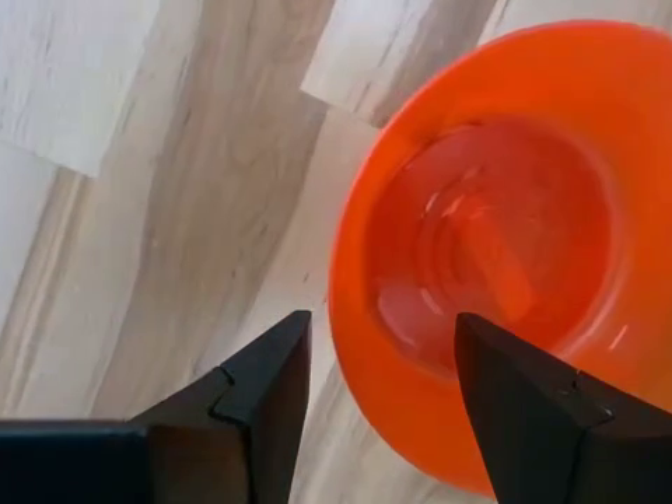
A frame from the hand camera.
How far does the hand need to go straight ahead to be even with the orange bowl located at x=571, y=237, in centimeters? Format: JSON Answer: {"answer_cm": 5.6}
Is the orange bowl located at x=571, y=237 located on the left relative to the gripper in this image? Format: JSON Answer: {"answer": false}
